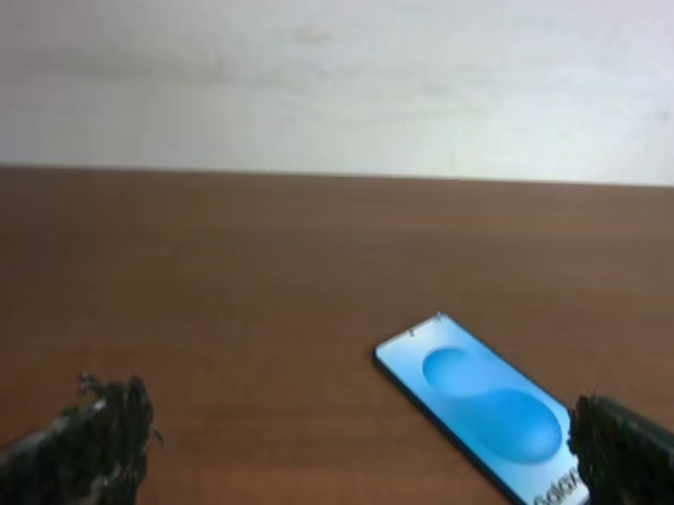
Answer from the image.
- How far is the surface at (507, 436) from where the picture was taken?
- 10.8 inches
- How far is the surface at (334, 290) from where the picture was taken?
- 16.1 inches
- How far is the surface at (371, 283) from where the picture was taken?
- 16.6 inches
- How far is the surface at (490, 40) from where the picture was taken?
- 20.7 inches
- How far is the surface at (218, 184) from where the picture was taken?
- 23.5 inches
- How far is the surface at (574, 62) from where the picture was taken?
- 20.9 inches
